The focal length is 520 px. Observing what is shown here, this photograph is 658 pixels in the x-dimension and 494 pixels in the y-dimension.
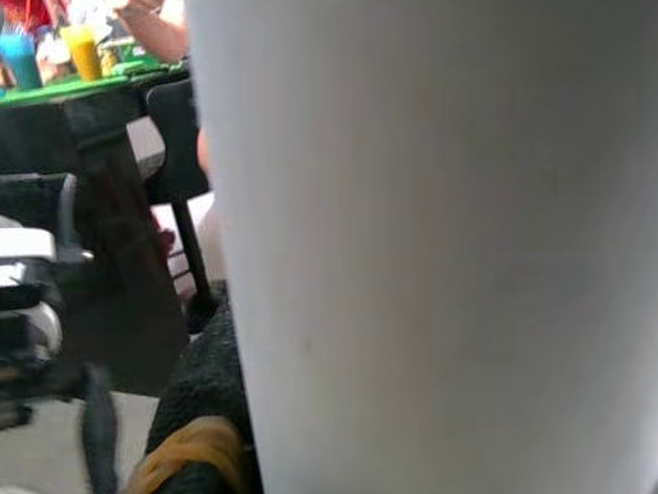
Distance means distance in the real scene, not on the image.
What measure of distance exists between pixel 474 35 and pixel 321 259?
0.024 metres

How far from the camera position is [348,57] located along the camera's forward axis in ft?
0.139

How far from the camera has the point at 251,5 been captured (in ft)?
0.146

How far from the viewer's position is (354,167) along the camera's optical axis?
46 millimetres

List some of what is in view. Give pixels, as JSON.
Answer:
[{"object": "green-topped table", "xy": [55, 89]}]

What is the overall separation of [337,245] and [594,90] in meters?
0.026

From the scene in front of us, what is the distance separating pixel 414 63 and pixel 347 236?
17mm

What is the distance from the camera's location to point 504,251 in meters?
0.046

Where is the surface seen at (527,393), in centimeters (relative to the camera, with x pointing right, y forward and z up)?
(2.0, 5.3, -1.5)

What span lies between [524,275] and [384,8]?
0.026 m

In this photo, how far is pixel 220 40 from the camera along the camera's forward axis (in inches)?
1.89

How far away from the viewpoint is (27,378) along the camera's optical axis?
0.228 meters

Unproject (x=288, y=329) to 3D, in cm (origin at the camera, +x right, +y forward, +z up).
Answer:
(-0.4, 5.7, -0.9)

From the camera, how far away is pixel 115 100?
96.5cm

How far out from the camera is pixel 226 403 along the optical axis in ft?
0.221
